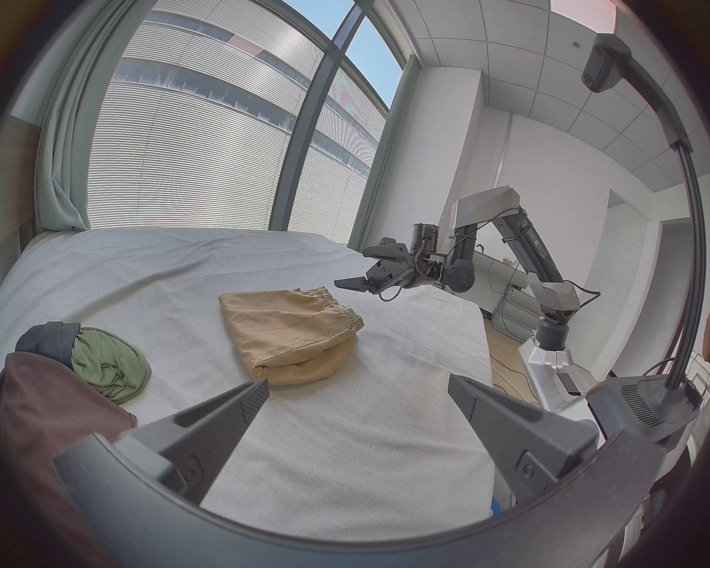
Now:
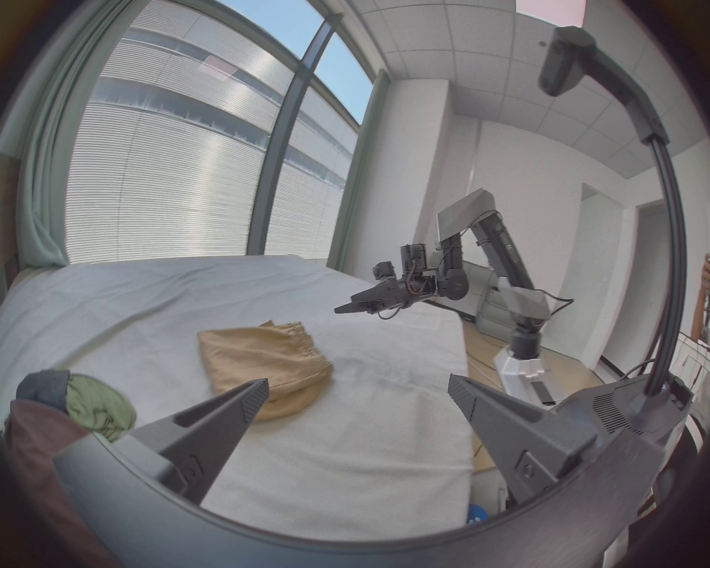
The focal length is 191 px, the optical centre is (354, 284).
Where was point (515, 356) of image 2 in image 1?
[541, 347]
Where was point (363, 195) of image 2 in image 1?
[388, 182]
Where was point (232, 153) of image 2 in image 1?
[254, 133]
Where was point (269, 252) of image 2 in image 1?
[292, 230]
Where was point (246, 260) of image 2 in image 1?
[270, 234]
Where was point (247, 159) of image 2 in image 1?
[271, 140]
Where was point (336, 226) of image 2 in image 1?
[359, 212]
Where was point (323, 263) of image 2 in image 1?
[344, 245]
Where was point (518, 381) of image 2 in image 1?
[544, 371]
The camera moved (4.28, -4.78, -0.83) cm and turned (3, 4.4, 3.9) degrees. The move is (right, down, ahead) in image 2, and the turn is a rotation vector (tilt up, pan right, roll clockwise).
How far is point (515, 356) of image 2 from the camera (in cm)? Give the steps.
Match in image 1: (541, 347)
Lens distortion: too large to triangulate
Depth ≈ 38.4 cm
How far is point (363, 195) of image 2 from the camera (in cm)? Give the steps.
Match in image 1: (388, 182)
Lens distortion: too large to triangulate
Depth ≈ 211.5 cm
